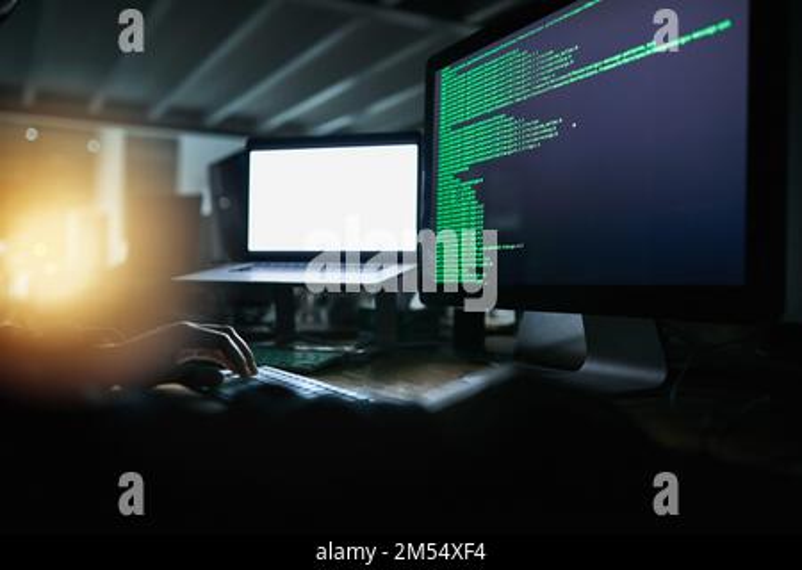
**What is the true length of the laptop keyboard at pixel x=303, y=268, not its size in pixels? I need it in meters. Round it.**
0.3 m

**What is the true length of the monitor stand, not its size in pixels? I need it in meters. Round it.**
0.2 m

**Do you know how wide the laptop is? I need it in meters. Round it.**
0.3 m

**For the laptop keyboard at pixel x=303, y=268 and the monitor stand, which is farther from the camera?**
the laptop keyboard

